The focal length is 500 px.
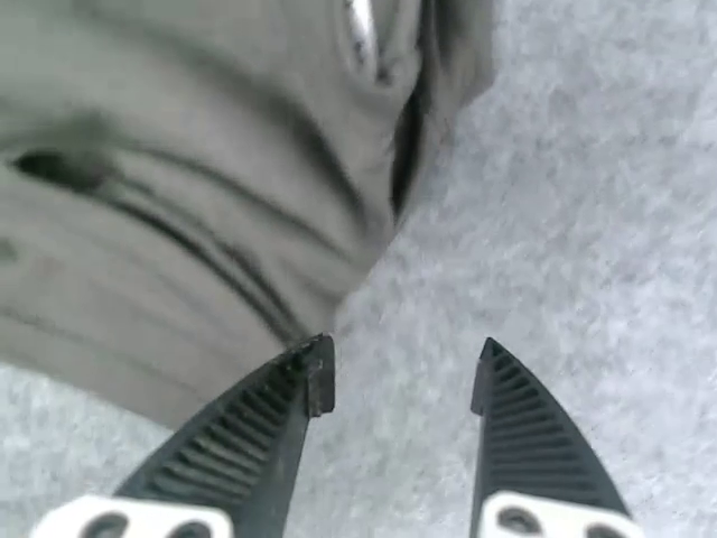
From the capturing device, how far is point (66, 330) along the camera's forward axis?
0.177 metres

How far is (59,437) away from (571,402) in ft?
0.645

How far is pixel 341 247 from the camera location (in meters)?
0.173

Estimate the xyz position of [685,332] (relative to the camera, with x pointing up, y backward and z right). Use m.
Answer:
(-0.024, -0.196, 0.121)

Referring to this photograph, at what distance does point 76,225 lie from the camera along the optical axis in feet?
0.543

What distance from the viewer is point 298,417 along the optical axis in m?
0.109

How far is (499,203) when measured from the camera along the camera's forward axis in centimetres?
17.6

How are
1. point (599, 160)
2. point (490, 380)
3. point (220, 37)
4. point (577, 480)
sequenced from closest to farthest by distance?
point (577, 480), point (490, 380), point (220, 37), point (599, 160)

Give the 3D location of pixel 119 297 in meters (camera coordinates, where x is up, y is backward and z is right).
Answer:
(-0.010, -0.175, -0.087)

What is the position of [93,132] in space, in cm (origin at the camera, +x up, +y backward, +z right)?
(4.3, -15.8, -8.7)

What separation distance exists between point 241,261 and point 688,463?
0.203 metres

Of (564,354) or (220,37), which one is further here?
(564,354)

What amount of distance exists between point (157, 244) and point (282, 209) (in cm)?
4.3

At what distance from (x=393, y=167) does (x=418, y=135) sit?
0.013 meters

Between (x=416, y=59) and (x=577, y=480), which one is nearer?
(x=577, y=480)

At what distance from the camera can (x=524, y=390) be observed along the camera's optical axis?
109mm

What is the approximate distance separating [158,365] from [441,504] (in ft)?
0.414

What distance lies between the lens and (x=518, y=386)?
0.111m

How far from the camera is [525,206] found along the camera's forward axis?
0.177 meters

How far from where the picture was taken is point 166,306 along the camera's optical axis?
177 mm

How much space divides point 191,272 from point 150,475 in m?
0.098

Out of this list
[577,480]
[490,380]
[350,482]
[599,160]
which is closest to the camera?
[577,480]
